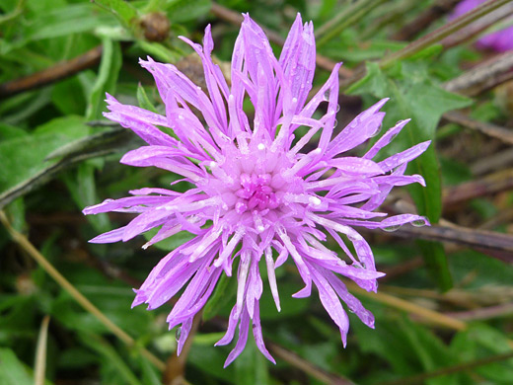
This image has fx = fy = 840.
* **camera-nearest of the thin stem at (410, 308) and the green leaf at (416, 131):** The green leaf
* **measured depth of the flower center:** 0.10 m
